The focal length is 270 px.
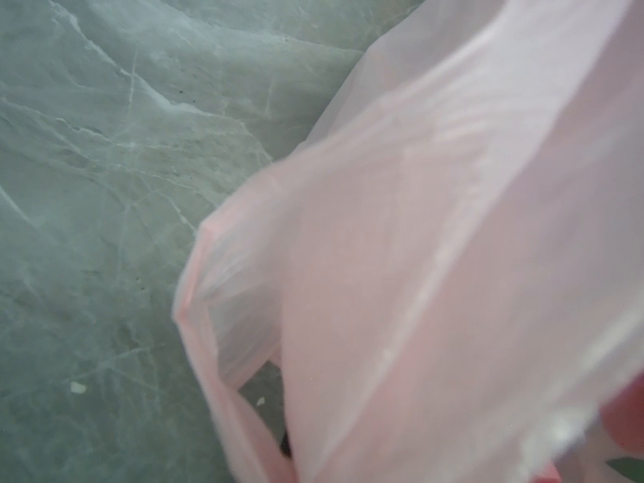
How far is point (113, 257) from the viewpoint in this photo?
4.55 inches

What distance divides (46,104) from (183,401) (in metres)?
0.144

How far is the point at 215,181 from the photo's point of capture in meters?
0.131

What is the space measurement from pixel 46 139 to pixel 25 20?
0.215 feet

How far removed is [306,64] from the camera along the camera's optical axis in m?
0.158

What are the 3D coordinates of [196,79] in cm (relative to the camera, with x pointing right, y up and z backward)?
(-6.7, 8.0, -14.3)

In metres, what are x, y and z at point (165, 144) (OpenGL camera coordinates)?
(-0.077, 0.044, -0.132)

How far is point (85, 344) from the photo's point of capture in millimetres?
106

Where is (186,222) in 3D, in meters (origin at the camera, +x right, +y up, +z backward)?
(-0.063, 0.008, -0.125)

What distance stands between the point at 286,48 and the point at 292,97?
0.032 metres

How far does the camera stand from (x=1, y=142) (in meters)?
0.119

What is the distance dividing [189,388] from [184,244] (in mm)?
57

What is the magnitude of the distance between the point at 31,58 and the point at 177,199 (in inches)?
3.88

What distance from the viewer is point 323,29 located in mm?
166

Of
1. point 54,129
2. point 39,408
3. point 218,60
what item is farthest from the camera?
point 218,60

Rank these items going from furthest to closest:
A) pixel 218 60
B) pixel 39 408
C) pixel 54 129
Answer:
pixel 218 60
pixel 54 129
pixel 39 408

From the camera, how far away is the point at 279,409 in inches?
4.45

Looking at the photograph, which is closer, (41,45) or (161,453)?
(161,453)

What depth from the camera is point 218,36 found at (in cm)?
15.2

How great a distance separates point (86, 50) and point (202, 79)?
0.188ft

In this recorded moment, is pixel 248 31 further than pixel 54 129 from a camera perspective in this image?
Yes

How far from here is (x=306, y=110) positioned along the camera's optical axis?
15.0cm
